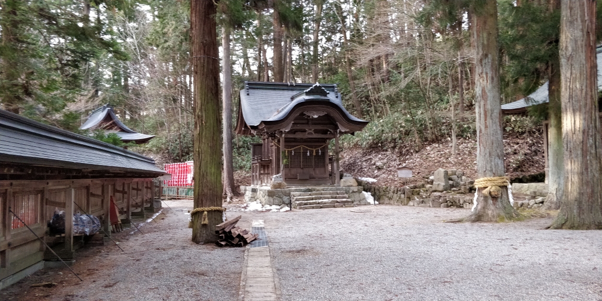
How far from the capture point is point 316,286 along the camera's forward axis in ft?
13.2

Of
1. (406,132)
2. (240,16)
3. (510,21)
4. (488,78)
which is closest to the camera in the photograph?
(240,16)

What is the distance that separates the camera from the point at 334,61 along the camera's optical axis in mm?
26453

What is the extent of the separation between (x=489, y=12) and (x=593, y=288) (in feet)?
21.3

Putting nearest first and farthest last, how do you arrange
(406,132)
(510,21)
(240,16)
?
(240,16)
(510,21)
(406,132)

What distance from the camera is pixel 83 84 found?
25578mm

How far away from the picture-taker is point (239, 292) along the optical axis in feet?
12.6

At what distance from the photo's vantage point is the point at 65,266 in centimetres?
523

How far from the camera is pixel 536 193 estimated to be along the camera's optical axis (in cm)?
1107

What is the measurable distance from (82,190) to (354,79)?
1943 cm

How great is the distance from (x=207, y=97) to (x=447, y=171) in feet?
31.7

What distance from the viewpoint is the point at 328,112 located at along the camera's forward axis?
14812 millimetres

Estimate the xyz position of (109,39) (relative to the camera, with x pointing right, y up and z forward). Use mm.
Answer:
(-4045, 2335, 8273)

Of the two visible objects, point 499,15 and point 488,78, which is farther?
point 499,15

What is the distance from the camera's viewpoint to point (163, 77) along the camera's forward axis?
22453 millimetres

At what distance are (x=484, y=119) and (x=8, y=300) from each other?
334 inches

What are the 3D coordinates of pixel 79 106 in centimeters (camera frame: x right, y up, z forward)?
(-1137, 227, 2012)

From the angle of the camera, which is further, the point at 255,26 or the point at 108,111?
the point at 108,111

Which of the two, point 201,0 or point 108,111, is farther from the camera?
point 108,111

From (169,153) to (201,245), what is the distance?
19.8m

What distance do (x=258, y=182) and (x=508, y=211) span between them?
10584mm

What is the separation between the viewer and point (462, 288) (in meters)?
3.80

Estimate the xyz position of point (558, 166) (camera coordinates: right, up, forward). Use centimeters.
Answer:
(651, -40, 989)
